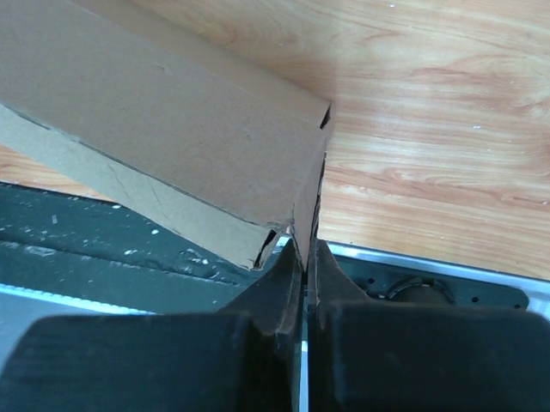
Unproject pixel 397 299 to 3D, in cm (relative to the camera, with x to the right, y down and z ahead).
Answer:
(11.3, 8.7, 33.2)

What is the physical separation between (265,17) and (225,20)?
0.033 metres

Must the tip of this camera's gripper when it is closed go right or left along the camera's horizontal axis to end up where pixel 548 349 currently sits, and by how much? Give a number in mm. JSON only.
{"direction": "right", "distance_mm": 17}

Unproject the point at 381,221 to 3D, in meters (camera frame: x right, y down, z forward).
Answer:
(0.099, 0.015, 0.334)

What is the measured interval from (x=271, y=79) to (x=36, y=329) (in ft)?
0.948

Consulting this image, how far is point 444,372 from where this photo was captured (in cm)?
3.0

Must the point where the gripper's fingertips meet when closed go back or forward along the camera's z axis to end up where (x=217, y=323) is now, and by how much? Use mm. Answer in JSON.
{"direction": "back", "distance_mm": 115}

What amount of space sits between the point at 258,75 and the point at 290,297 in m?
0.244

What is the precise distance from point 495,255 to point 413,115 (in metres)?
0.154

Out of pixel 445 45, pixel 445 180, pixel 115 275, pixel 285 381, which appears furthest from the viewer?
pixel 115 275

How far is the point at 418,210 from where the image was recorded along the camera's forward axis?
1.066 feet

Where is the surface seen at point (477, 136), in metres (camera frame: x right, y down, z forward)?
(0.170, -0.058, 0.295)

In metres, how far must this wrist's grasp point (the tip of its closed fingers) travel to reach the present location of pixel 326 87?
0.196

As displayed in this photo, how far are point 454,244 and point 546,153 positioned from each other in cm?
10.9

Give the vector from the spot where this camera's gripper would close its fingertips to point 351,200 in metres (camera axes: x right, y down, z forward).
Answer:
(0.063, -0.022, 0.183)

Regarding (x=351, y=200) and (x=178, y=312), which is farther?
(x=178, y=312)

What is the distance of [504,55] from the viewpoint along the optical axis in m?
0.271

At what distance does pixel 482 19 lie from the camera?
0.266m

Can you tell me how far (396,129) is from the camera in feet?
0.998

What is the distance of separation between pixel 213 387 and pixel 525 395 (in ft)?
0.083

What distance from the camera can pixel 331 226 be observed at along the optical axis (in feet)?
1.127

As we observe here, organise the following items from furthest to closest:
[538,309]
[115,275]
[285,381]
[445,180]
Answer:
[115,275]
[538,309]
[445,180]
[285,381]

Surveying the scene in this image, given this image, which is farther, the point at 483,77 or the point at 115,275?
the point at 115,275

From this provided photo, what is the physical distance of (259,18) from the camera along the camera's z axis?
0.294 metres

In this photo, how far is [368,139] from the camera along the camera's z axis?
0.311 metres

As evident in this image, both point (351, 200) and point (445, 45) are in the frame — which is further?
point (351, 200)

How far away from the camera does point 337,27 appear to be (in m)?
0.286
